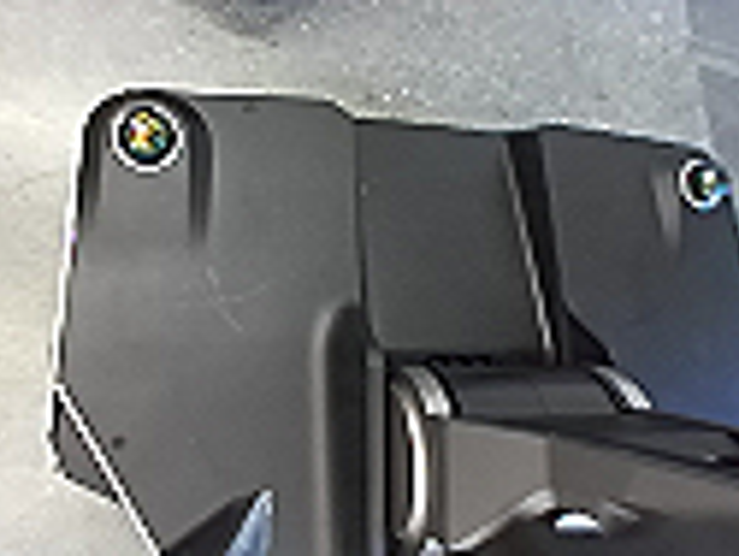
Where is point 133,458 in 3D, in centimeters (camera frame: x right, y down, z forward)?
(-16.6, 12.7, 36.8)

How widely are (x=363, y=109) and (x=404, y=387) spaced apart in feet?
1.798

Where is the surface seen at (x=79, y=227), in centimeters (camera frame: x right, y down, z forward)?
(-21.8, -3.8, 39.3)

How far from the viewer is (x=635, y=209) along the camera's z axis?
21.86 inches

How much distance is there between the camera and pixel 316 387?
0.407m

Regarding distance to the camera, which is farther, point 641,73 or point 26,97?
point 641,73

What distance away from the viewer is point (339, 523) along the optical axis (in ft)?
1.242

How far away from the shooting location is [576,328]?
1.644 feet

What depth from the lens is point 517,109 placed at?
0.889 meters

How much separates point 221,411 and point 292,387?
55mm

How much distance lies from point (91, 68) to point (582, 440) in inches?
28.93

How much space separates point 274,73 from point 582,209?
47.5cm

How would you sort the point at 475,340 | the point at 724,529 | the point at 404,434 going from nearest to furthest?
the point at 724,529
the point at 404,434
the point at 475,340

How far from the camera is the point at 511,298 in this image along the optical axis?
52.1 cm

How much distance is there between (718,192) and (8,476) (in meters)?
0.867

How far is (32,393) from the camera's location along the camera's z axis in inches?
25.48

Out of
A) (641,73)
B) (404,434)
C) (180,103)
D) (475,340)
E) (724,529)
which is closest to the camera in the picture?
(724,529)

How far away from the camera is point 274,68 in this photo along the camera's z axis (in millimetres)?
771

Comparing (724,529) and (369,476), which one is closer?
(724,529)

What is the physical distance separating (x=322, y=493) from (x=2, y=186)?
579 mm

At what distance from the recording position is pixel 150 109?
1.360ft

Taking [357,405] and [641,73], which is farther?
[641,73]

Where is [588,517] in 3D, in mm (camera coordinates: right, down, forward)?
(109, 120, 275)
